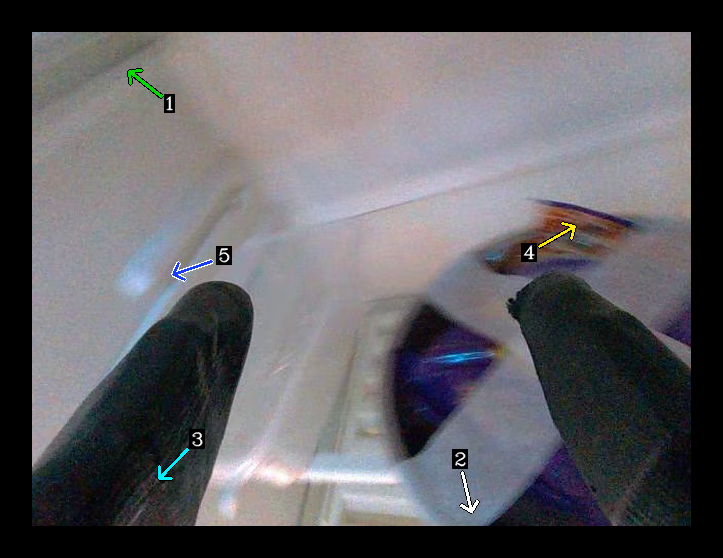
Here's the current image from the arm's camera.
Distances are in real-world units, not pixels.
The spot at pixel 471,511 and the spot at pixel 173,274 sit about two hundred forty-six millimetres from each other.
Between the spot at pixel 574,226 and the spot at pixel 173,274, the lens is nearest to the spot at pixel 574,226.
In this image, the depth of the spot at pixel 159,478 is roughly sixty-one millimetres.
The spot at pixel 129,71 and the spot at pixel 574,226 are three hundred two millimetres apart.
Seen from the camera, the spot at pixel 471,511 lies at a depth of one hundred thirty millimetres.
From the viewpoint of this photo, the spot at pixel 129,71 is two hundred eighty-eight millimetres away.
